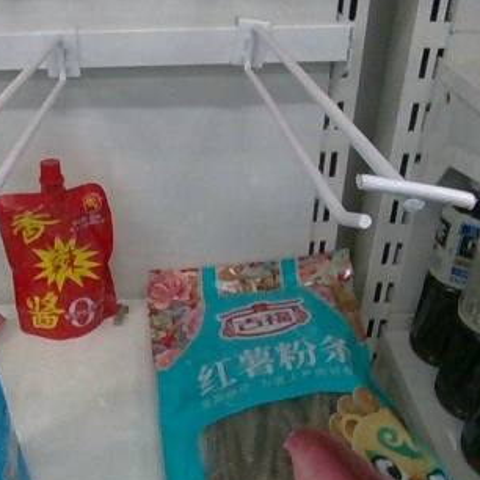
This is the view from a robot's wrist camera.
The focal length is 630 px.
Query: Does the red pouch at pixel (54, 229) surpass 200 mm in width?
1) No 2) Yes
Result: 1) No
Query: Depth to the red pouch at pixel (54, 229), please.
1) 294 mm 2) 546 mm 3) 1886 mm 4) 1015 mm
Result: 2) 546 mm
